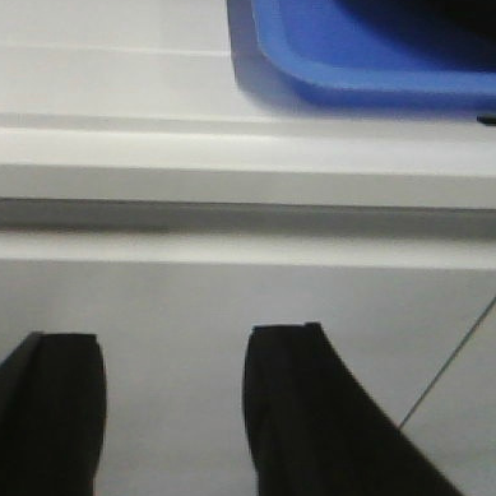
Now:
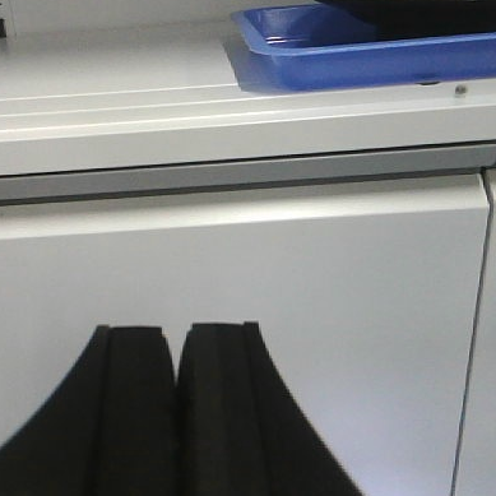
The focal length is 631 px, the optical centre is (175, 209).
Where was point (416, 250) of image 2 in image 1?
[411, 302]
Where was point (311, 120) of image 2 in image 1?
[321, 177]
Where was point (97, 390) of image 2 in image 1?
on the gripper
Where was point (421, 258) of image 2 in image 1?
[414, 308]
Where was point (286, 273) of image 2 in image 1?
[251, 312]
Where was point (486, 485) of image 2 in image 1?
hidden
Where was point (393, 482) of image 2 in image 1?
hidden
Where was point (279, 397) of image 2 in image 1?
on the gripper
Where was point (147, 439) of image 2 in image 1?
on the gripper
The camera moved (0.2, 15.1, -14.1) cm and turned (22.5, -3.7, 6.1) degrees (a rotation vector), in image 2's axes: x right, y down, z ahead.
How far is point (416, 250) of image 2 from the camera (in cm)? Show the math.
Same point in image 1: (411, 302)
Lens distortion: small
Without the rotation = (411, 302) rotated by (-22.5, 3.7, -6.1) degrees = (523, 558)
Disparity in y = 558 − 250 = 308 px
Pixels from centre = 558 − 209 = 349 px
Depth = (focal length × move down − pixels from centre × move ahead) / disparity = (631 × 15.1 − 349 × (-14.1)) / 308 = (9528.1 − (-4920.9)) / 308 = 14449 / 308 = 46.9 cm
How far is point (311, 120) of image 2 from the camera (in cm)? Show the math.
Same point in image 1: (321, 177)
Lens distortion: small
Without the rotation = (321, 177) rotated by (-22.5, 3.7, -6.1) degrees = (384, 415)
Disparity in y = 415 − 120 = 295 px
Pixels from centre = 415 − 209 = 206 px
Depth = (focal length × move down − pixels from centre × move ahead) / disparity = (631 × 15.1 − 206 × (-14.1)) / 295 = (9528.1 − (-2904.6)) / 295 = 12432.7 / 295 = 42.1 cm
